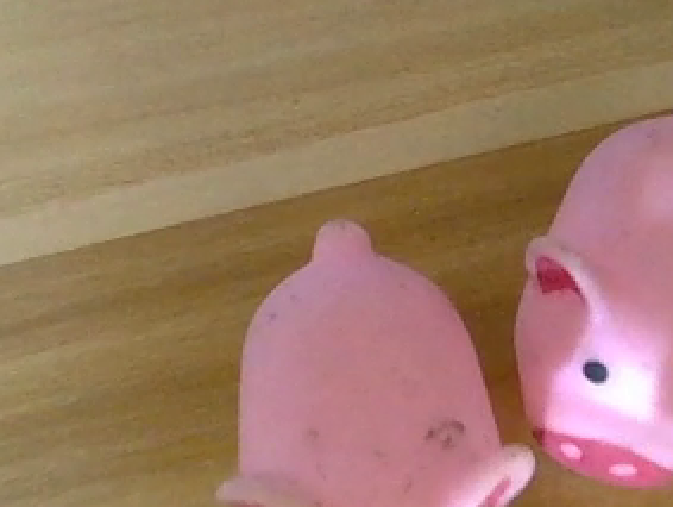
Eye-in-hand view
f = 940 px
> Could you estimate how far point (x=495, y=110) is from the camera?
A: 327 mm
B: 152 mm
C: 704 mm
D: 1516 mm
B: 152 mm
> If you measured straight from point (x=246, y=48) to point (x=419, y=353) with a ruler, what would you get?
A: 46 mm
B: 124 mm
C: 75 mm
C: 75 mm
> What is the distance between the camera and point (x=419, y=353)?
A: 157 mm
B: 108 mm
B: 108 mm
> How far is point (x=155, y=98) from where the picture was taken?
A: 303 mm
B: 157 mm
B: 157 mm
> Which is the more faraway one, point (x=329, y=320) or point (x=246, y=48)?
A: point (x=329, y=320)
B: point (x=246, y=48)
B: point (x=246, y=48)
> Say the depth of point (x=98, y=153).
A: 153 mm
B: 403 mm
C: 248 mm
A: 153 mm
> What's the spatial distance between point (x=155, y=98) and point (x=98, y=153) (millimetres)?
14 mm.
